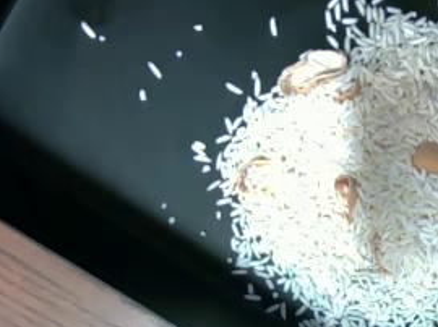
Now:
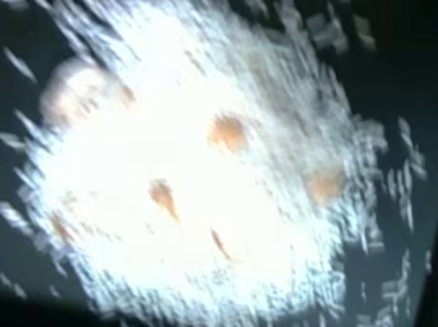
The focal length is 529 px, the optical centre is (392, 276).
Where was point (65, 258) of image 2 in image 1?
[228, 205]
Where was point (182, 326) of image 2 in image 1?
[303, 307]
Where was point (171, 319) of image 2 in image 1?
[295, 297]
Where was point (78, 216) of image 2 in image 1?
[261, 173]
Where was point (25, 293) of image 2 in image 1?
[174, 222]
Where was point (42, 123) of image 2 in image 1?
[267, 80]
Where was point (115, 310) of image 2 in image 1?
[250, 269]
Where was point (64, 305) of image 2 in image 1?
[205, 246]
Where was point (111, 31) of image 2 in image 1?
[365, 28]
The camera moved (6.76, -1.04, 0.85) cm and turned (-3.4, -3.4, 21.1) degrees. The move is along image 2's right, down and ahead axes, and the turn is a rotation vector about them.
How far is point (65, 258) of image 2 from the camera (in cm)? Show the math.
In image 1: (228, 205)
Lens distortion: small
Without the rotation = (228, 205) rotated by (3.4, 3.4, -21.1) degrees = (240, 233)
Parallax in x = 240 - 65 = 175 px
Pixels from centre = 240 - 392 = -152 px
Depth = (focal length · move right - pixels from centre · move ahead) / parallax = (529 · 6.76 - (-152) · 0.85) / 175 = (3576.04 - (-129.2)) / 175 = 3705.24 / 175 = 21.2 cm
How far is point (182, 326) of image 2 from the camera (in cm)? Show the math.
In image 1: (303, 307)
Lens distortion: small
Without the rotation = (303, 307) rotated by (3.4, 3.4, -21.1) degrees = (346, 300)
Parallax in x = 346 - 182 = 164 px
Pixels from centre = 346 - 392 = -46 px
Depth = (focal length · move right - pixels from centre · move ahead) / parallax = (529 · 6.76 - (-46) · 0.85) / 164 = (3576.04 - (-39.1)) / 164 = 3615.14 / 164 = 22.0 cm
